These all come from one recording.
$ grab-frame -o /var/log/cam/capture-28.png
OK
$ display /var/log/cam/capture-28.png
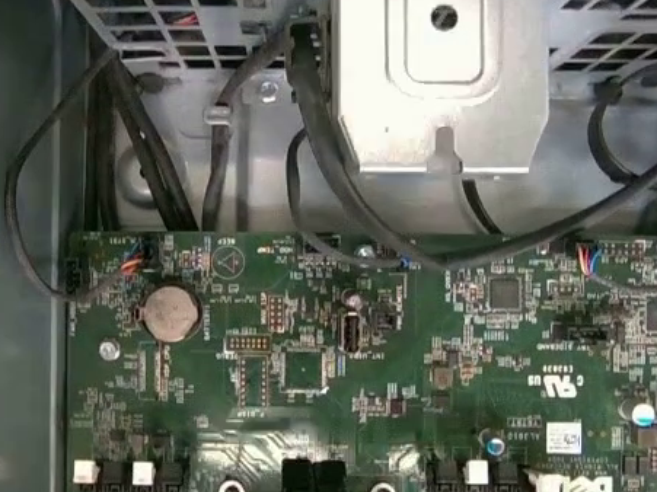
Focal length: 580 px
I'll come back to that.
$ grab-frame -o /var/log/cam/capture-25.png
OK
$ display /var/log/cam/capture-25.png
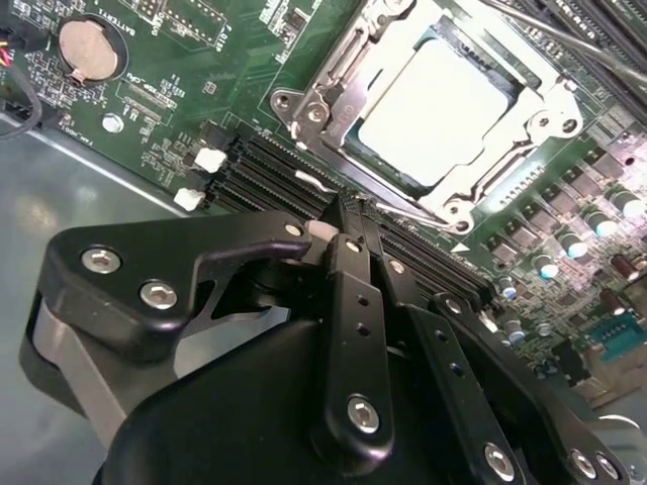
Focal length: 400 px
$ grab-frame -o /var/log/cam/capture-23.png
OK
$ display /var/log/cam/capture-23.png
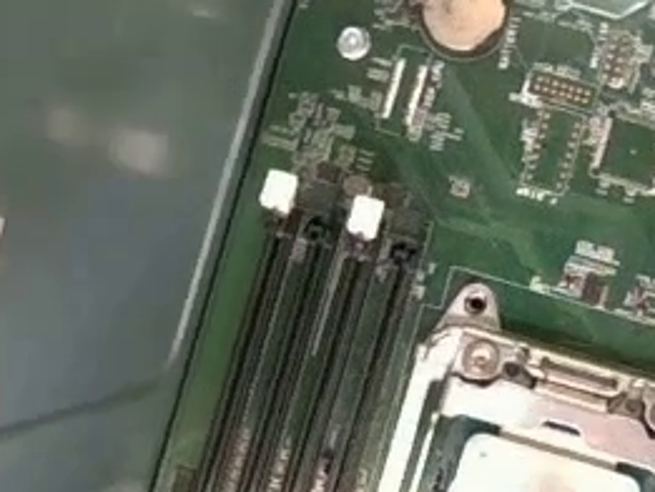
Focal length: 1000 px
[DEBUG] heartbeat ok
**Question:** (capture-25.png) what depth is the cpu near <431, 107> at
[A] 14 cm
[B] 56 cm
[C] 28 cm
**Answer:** [A]

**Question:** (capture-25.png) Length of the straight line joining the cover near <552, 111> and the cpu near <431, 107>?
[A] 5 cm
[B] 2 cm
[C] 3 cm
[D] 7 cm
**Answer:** [A]

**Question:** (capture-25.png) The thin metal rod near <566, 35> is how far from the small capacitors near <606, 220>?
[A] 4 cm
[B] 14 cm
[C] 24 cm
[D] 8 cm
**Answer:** [D]

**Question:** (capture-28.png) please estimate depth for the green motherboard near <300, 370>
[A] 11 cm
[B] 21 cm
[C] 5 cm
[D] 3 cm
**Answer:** [B]

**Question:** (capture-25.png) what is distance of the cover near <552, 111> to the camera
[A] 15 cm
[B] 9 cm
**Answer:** [A]

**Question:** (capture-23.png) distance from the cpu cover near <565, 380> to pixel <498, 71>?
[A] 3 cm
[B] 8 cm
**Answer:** [B]

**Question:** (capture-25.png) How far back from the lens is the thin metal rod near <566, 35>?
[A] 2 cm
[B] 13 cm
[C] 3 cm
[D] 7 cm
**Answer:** [B]

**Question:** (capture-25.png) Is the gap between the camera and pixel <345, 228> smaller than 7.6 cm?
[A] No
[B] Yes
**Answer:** [A]

